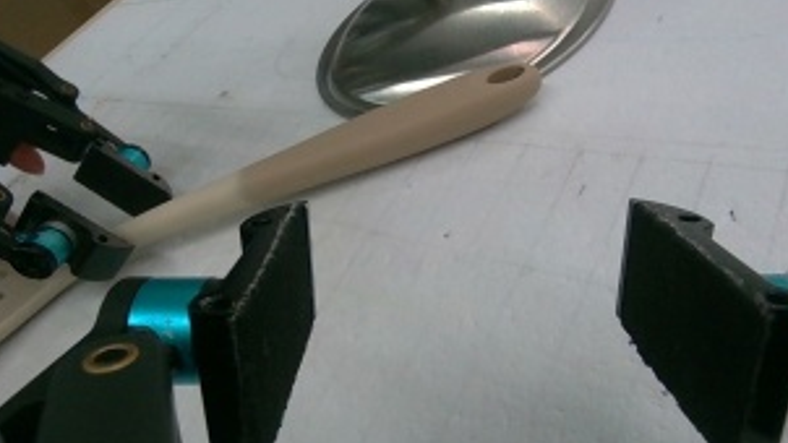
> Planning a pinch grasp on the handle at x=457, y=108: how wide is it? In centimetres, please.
1.8 centimetres
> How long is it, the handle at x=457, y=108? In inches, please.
6.9 inches
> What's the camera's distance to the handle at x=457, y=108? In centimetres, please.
20.3 centimetres
